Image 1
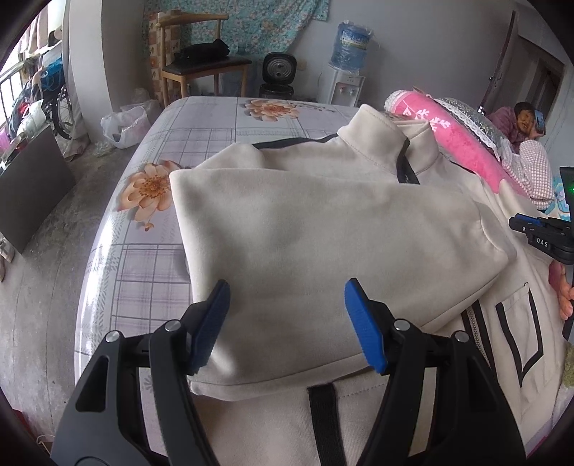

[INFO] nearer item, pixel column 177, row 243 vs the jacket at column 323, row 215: Pixel column 177, row 243.
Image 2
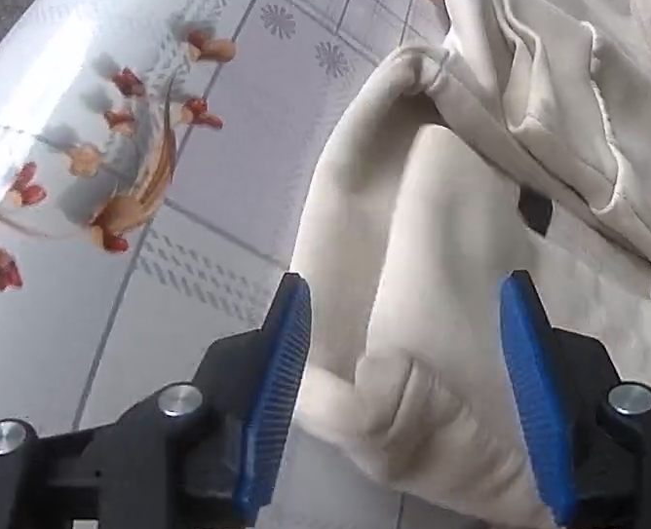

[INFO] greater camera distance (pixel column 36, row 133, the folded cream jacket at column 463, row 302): The folded cream jacket at column 463, row 302.
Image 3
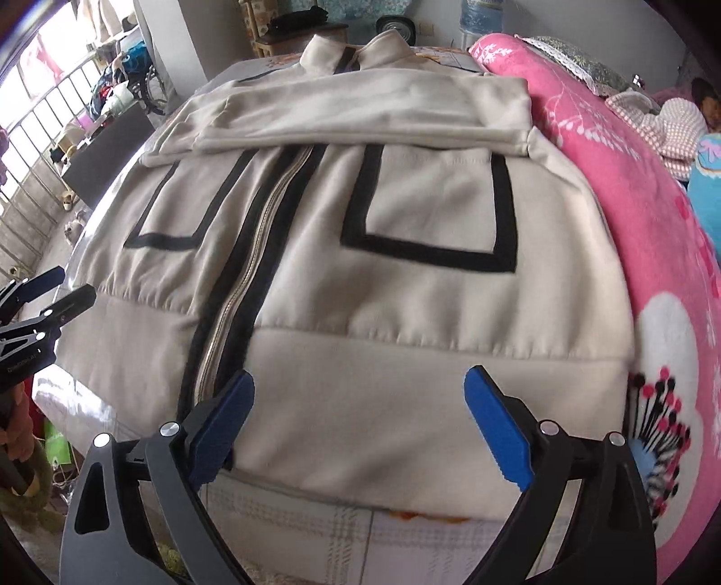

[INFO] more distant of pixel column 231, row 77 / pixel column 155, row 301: Pixel column 231, row 77.
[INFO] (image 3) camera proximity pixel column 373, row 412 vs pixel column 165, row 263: Pixel column 373, row 412.
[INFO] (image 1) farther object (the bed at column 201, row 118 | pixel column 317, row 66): Pixel column 317, row 66.
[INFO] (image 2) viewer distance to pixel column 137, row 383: 13.1 centimeters.
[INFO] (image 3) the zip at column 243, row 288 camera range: 15.6 centimeters.
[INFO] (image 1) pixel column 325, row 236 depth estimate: 16.5 centimeters.
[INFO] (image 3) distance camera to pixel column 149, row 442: 5.2 centimeters.
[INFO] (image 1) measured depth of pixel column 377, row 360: 6.2 centimeters.
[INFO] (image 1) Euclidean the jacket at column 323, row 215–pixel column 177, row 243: 11.6 centimeters.
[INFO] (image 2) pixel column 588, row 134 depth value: 22.2 centimeters.
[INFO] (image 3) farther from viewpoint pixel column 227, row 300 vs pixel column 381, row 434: Pixel column 227, row 300.
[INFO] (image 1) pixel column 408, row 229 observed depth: 18.2 centimeters.
